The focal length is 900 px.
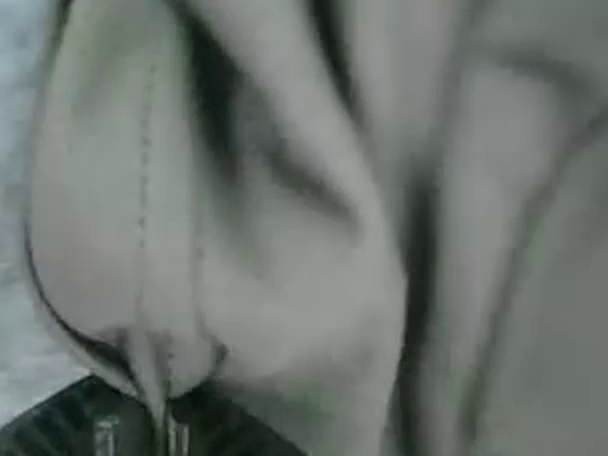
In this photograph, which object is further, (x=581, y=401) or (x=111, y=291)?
(x=581, y=401)

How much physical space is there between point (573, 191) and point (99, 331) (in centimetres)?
7.0

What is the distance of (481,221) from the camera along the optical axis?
5.18 inches

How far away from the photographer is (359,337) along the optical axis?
128 millimetres

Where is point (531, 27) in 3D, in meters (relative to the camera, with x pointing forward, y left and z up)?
(0.125, -0.030, 0.027)

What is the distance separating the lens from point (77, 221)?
0.12 metres

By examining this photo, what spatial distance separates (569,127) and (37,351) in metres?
0.08

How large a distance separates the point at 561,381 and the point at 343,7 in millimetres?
66

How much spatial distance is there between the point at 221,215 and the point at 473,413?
51 millimetres

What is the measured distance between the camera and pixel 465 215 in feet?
0.43

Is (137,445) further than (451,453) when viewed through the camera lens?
No

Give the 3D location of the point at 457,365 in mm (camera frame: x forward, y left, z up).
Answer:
(138, -23, -21)

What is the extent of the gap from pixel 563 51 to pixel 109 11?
6.1 centimetres

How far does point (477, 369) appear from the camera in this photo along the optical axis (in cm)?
13.9

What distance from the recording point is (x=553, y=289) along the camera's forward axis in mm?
137

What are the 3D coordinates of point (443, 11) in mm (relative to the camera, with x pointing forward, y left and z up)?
(121, -18, 28)

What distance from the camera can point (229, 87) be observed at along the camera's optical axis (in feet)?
0.39

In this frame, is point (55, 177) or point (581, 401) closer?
point (55, 177)

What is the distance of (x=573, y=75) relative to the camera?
128 millimetres

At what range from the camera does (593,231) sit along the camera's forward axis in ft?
0.44
